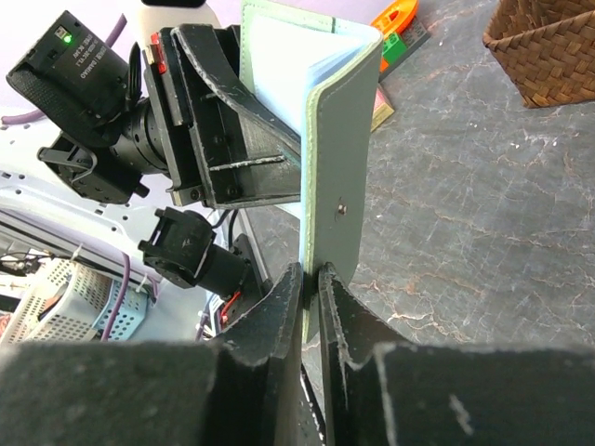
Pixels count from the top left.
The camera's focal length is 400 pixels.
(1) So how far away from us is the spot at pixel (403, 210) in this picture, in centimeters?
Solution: 40.5 cm
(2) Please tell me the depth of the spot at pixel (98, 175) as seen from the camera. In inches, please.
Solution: 12.4 in
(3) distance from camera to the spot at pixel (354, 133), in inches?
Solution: 5.7 in
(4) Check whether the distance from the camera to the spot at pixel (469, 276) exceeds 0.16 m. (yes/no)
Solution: yes
